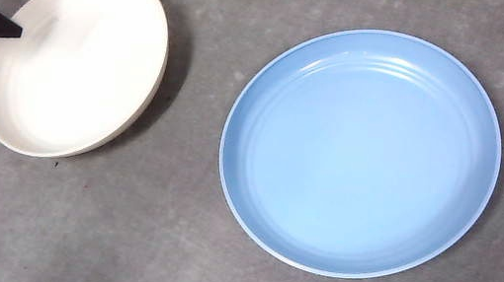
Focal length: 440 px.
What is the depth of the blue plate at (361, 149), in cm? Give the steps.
Actual span ≈ 20.0 cm
Edge pixels: (219, 154), (500, 154)
Apparent span = 500 - 219 = 281 px
Distance from the camera = focal length · actual span / apparent span = 440 · 20.0 / 281 = 31.3 cm
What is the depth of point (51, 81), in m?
0.440
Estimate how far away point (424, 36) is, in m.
0.371
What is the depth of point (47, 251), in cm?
39.2
